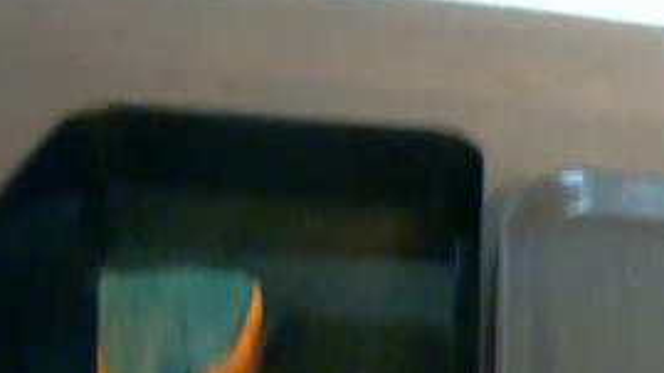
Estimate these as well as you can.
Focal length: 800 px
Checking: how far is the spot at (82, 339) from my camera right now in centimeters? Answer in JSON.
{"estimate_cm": 32.8}

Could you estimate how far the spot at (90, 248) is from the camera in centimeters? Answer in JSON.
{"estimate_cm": 37.0}

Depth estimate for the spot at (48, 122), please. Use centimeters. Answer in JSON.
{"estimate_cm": 46.4}

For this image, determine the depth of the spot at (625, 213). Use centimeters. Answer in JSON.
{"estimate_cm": 37.7}

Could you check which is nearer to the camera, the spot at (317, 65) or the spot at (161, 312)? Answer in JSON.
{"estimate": "spot at (161, 312)"}

